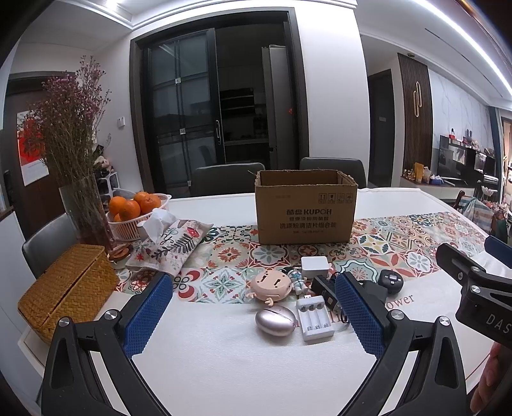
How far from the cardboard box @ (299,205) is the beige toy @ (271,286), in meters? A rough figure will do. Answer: As the crow flies, the beige toy @ (271,286) to the cardboard box @ (299,205) is 0.19 meters.
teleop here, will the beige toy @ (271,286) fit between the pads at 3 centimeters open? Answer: Nope.
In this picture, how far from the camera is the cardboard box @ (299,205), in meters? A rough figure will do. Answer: The distance between the lens and the cardboard box @ (299,205) is 0.41 meters.
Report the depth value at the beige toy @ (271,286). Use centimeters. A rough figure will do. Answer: The beige toy @ (271,286) appears at a camera distance of 30 centimeters.
